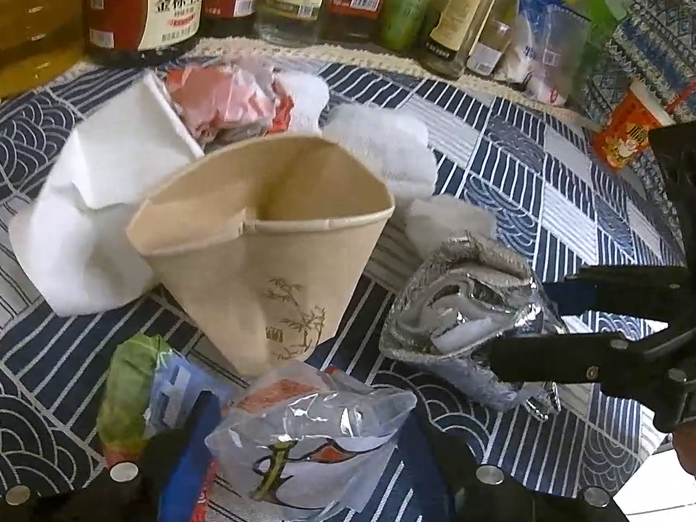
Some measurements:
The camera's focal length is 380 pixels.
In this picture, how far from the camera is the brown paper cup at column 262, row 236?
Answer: 10.5 cm.
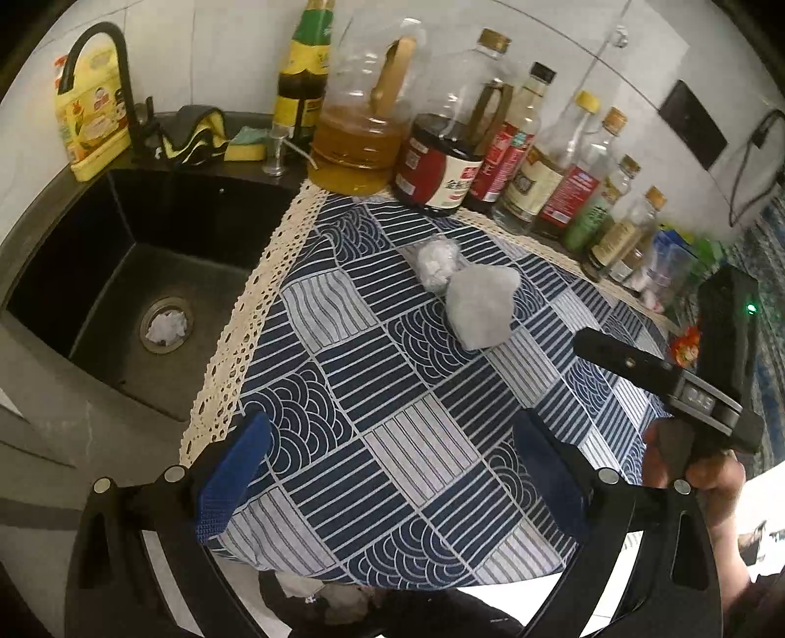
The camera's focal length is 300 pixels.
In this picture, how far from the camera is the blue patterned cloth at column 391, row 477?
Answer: 21.4 cm.
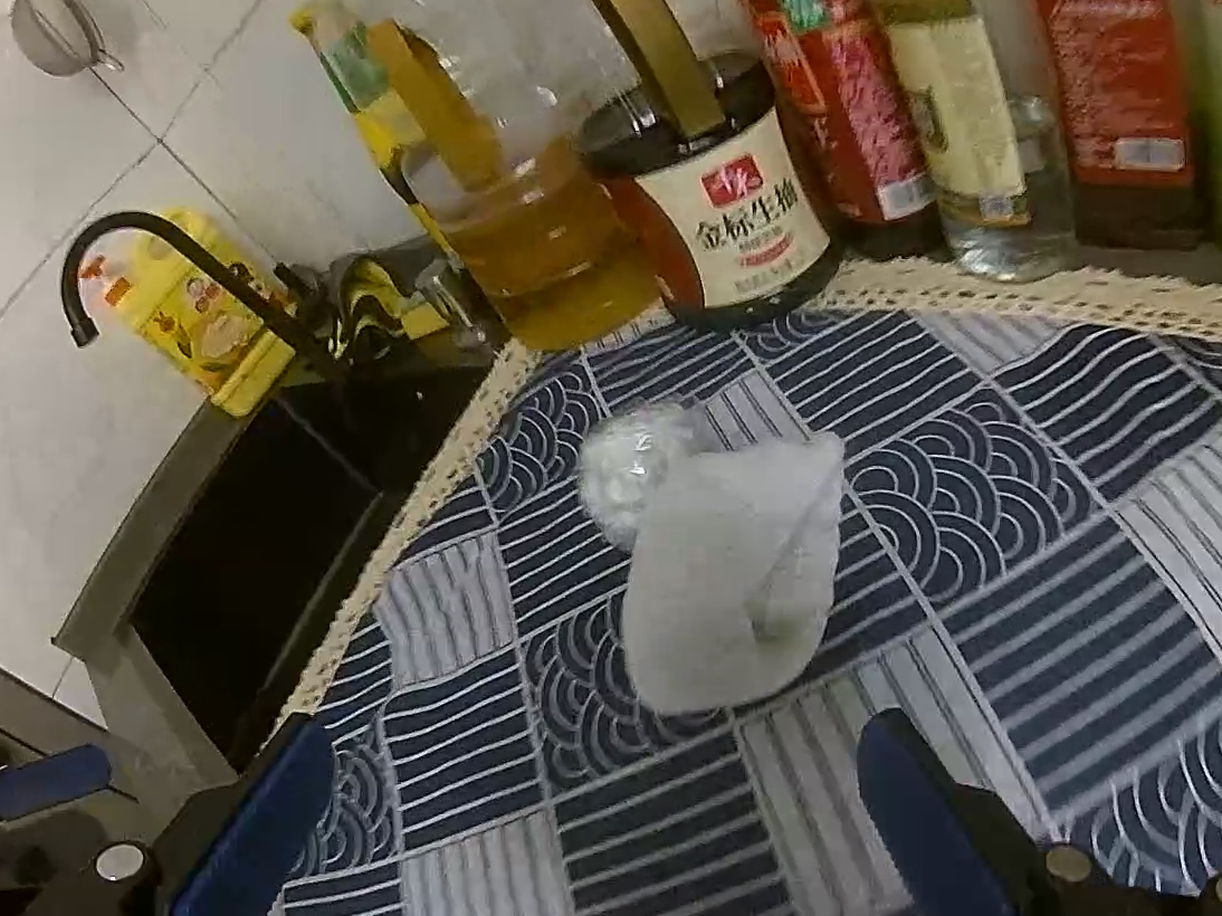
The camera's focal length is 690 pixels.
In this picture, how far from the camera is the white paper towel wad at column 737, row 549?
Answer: 19.3 cm.
